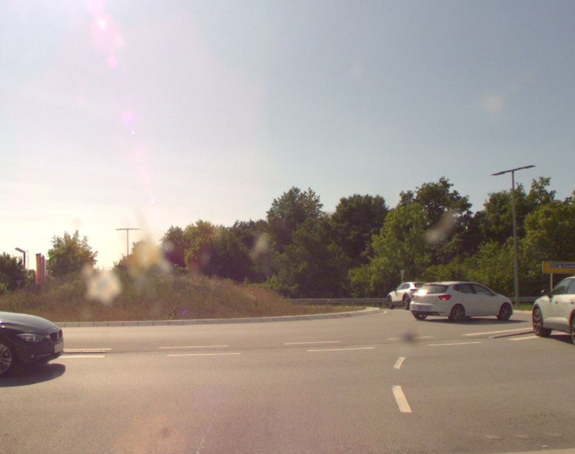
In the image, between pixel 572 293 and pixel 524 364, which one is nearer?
pixel 524 364

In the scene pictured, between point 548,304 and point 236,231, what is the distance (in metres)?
63.6

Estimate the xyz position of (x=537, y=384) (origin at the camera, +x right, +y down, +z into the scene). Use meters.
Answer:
(3.29, 2.15, 8.05)

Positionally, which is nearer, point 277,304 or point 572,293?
point 572,293

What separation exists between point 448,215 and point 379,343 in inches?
2303

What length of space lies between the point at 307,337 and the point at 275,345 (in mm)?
1764

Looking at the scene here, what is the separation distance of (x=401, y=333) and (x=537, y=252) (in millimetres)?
37784

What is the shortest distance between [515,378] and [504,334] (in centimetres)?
720

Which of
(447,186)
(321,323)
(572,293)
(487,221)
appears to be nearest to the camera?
(572,293)

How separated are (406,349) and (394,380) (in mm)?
3716

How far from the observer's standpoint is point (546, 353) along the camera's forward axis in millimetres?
11523

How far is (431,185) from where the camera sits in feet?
224

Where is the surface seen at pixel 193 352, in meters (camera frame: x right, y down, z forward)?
(-1.94, 2.53, 10.65)

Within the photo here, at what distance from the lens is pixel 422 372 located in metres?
8.86

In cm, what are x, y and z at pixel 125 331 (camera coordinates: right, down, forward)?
(-494, 311, 1551)

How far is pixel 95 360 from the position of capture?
9340 millimetres

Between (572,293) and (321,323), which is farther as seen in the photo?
(321,323)

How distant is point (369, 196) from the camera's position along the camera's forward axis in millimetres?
72680

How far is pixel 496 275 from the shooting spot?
158 ft

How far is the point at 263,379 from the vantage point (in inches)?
308

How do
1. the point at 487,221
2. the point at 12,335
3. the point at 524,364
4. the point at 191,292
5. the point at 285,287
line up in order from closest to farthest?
the point at 12,335 → the point at 524,364 → the point at 191,292 → the point at 285,287 → the point at 487,221

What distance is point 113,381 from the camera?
735 cm

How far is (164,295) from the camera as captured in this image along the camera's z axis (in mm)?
24663
